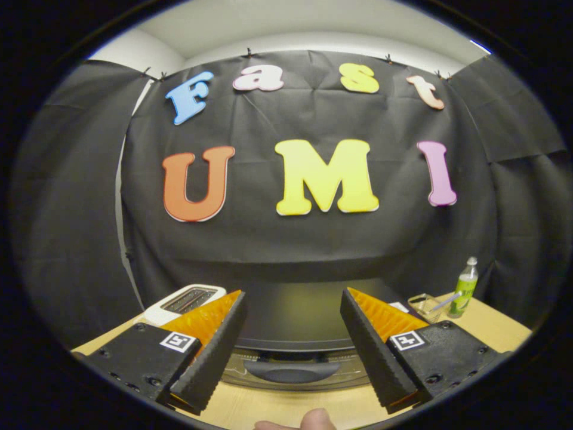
the surface at (363,168) range from camera: 65.0 cm
less depth (the surface at (431,202) vs the surface at (331,86)): the surface at (431,202)
3D distance between the surface at (178,134) and the surface at (331,86): 76.0 cm
the surface at (178,134) distance to camera: 72.6 cm
